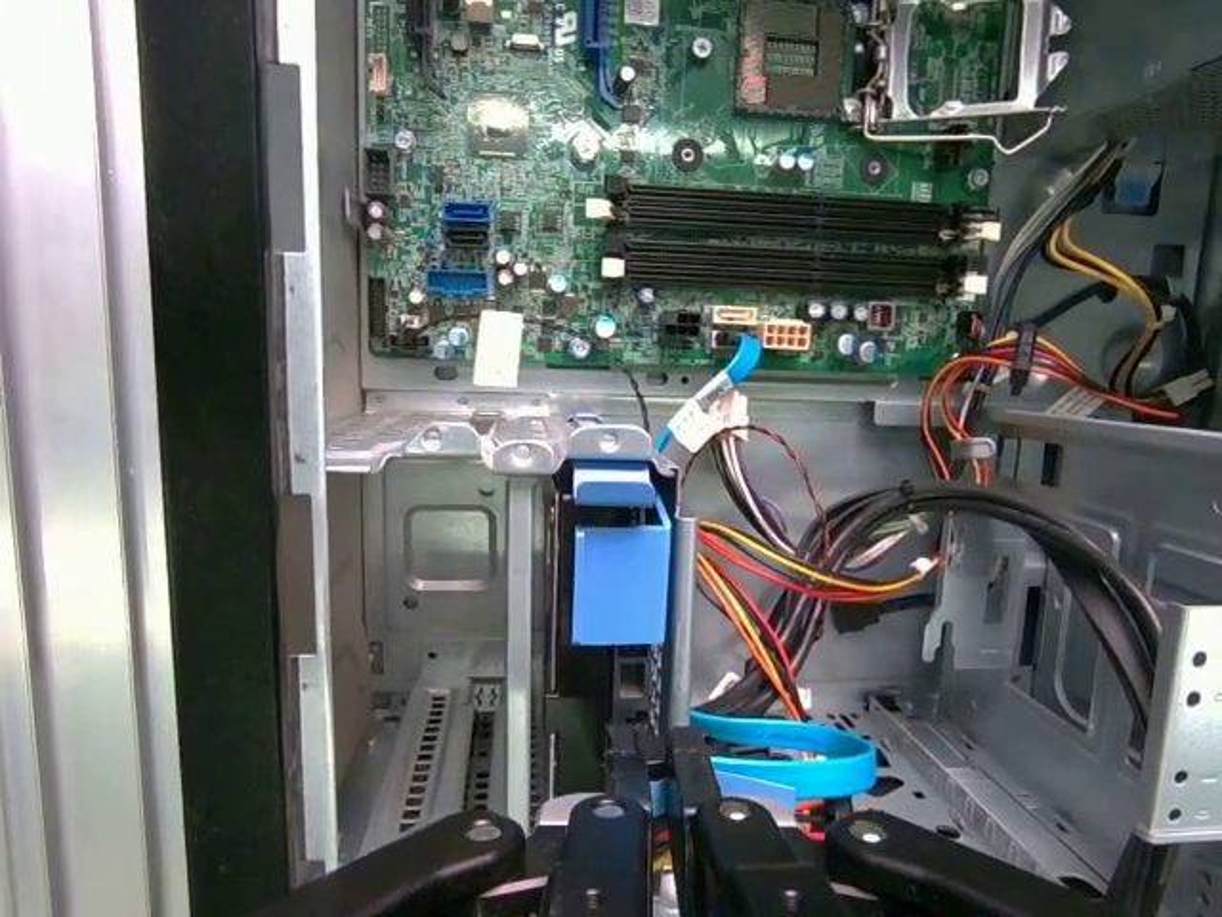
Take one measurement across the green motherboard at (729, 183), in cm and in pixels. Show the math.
True span ≈ 24.4 cm
Endpoints: (362, 175), (987, 190)
Apparent span = √((987 - 362)² + (190 - 175)²) = 625 px
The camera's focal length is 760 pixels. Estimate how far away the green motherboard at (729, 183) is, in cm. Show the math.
Depth = focal length × true span / apparent span = 760 × 24.4 / 625 = 29.7 cm
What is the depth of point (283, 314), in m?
0.138
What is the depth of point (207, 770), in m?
0.143
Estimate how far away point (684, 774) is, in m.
0.130
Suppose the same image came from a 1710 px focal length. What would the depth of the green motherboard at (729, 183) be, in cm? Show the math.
Depth = focal length × true span / apparent span = 1710 × 24.4 / 625 = 66.8 cm
